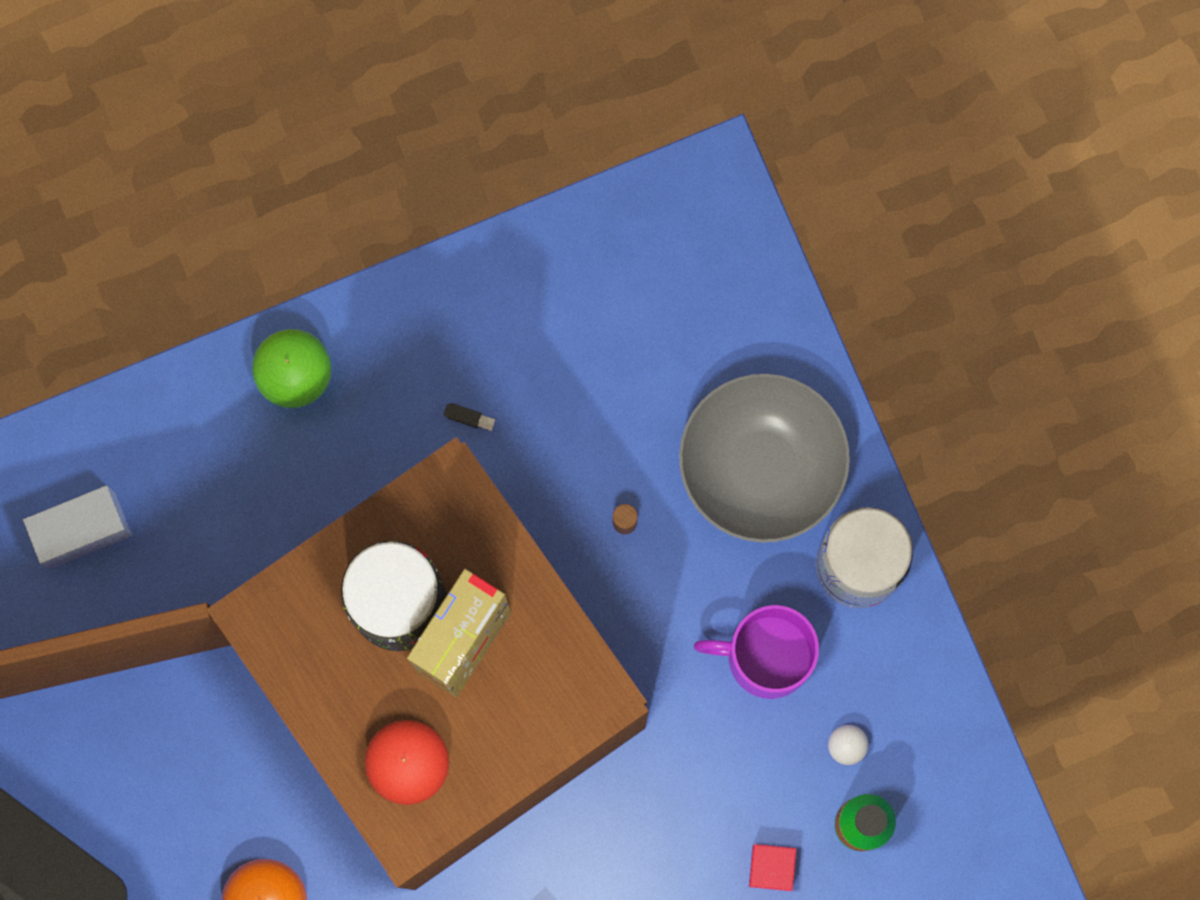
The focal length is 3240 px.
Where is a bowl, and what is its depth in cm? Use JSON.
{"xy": [764, 458], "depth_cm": 327.4}
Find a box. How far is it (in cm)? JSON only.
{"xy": [460, 633], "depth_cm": 279.3}
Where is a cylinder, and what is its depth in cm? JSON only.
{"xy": [625, 519], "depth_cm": 321.9}
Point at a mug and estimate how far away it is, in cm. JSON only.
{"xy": [769, 651], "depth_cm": 324.6}
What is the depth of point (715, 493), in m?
3.260
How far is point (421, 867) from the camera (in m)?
2.941
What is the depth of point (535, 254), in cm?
330.9
